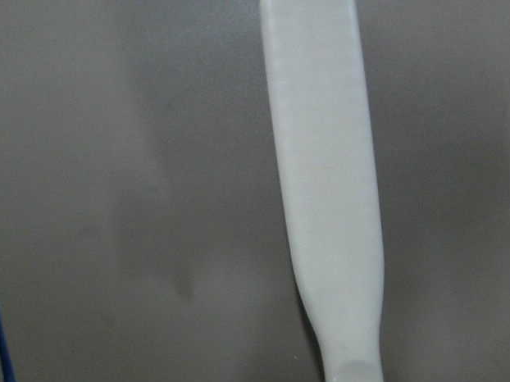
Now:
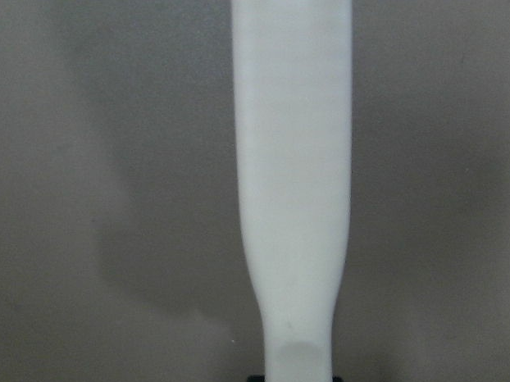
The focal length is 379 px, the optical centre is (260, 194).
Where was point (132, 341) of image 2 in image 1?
[207, 354]
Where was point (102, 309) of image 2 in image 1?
[183, 325]
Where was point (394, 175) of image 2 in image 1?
[439, 211]
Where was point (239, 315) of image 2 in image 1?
[301, 333]
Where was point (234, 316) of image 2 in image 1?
[296, 334]
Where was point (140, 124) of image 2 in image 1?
[217, 168]
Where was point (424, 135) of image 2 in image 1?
[466, 176]
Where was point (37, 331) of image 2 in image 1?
[127, 343]
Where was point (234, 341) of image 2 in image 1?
[295, 356]
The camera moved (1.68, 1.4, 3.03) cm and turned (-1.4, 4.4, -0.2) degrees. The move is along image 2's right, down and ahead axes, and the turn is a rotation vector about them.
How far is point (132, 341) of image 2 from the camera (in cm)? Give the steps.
In image 1: (207, 354)
Lens distortion: small
With the camera's turn undone = (207, 354) rotated by (1.4, -4.4, 0.2) degrees = (177, 345)
Disparity in x = 177 - 132 = 45 px
Pixels from centre = 177 - 260 = -83 px
Depth = (focal length * move right - pixels from centre * move ahead) / disparity = (379 * 1.68 - (-83) * 3.03) / 45 = (636.72 - (-251.49)) / 45 = 888.21 / 45 = 19.7 cm
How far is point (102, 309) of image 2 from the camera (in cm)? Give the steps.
In image 1: (183, 325)
Lens distortion: small
With the camera's turn undone = (183, 325) rotated by (1.4, -4.4, 0.2) degrees = (152, 317)
Disparity in x = 152 - 102 = 50 px
Pixels from centre = 152 - 260 = -108 px
Depth = (focal length * move right - pixels from centre * move ahead) / disparity = (379 * 1.68 - (-108) * 3.03) / 50 = (636.72 - (-327.24)) / 50 = 963.96 / 50 = 19.3 cm
